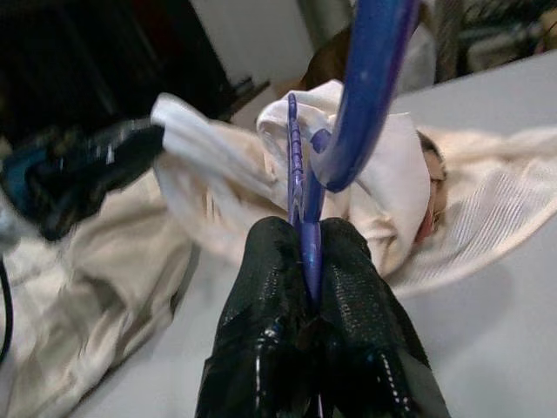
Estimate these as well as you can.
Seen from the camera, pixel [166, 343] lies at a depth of 13.0 inches.
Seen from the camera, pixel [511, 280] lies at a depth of 9.0 inches.
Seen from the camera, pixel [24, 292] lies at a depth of 15.9 inches.
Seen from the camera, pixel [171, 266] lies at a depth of 15.3 inches.
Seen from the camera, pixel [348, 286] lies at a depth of 2.6 inches.
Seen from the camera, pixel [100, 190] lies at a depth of 8.7 inches.
